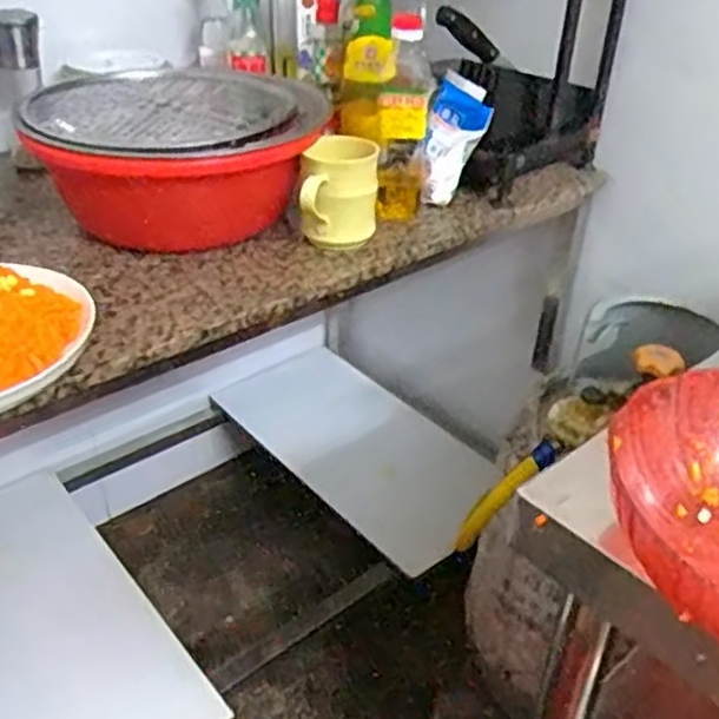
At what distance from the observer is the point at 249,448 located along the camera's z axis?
5.590 ft

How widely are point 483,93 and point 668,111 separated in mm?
325

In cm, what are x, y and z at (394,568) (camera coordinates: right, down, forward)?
(5.6, 33.7, 123.8)

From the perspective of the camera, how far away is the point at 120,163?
0.71 metres

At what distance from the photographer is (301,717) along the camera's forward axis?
122.4 cm

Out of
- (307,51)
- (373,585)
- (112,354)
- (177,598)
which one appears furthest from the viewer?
(177,598)

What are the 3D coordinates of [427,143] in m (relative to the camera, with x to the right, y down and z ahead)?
(0.084, -0.269, 0.954)

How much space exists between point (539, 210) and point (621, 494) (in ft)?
2.14

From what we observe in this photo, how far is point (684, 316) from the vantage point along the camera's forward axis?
97.8 centimetres

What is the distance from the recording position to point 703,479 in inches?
20.53

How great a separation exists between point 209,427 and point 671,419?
1166 millimetres

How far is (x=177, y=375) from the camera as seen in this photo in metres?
1.50

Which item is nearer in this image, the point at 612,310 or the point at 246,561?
the point at 612,310

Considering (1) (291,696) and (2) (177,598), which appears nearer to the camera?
(1) (291,696)

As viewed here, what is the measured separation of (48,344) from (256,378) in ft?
3.21

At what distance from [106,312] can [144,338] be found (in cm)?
6.6

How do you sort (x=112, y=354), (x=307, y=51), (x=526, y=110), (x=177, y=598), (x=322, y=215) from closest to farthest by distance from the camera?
(x=112, y=354) → (x=322, y=215) → (x=526, y=110) → (x=307, y=51) → (x=177, y=598)

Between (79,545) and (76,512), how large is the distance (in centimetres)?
7.0

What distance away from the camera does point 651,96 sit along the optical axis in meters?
1.09

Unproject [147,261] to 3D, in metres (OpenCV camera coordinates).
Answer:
(-0.220, -0.102, 0.799)

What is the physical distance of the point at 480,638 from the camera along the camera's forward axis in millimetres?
1126

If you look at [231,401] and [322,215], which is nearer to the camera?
[322,215]

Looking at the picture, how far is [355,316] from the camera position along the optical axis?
5.392 feet
